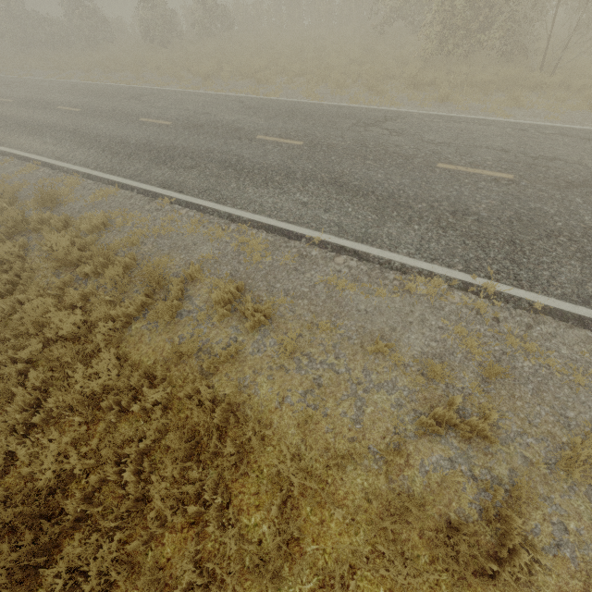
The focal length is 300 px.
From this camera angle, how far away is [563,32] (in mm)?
14398

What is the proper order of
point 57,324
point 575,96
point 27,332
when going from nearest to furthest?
1. point 57,324
2. point 27,332
3. point 575,96

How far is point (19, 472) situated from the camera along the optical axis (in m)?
4.52

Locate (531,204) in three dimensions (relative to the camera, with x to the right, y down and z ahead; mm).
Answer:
(5170, -2001, 6500)

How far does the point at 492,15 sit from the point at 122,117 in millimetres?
15325

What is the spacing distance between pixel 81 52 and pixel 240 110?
21397 mm

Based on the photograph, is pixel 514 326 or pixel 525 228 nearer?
pixel 514 326

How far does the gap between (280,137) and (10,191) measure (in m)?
8.61

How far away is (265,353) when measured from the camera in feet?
17.0

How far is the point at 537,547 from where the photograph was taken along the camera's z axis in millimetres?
3352

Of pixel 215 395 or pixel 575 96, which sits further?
pixel 575 96

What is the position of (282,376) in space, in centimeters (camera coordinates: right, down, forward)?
(-22, 132, 489)

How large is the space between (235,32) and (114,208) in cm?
2074

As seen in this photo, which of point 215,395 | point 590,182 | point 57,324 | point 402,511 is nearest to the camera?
point 402,511

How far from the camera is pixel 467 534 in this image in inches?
130

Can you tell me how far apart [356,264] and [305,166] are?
3936 mm

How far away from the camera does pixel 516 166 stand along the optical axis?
747cm

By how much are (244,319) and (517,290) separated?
4973 millimetres

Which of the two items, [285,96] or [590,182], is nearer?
[590,182]

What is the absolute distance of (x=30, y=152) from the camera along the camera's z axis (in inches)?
451

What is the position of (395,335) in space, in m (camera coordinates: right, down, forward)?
(1.73, 0.68, 5.14)

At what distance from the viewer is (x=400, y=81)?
12.8m

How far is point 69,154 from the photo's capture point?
10.9m
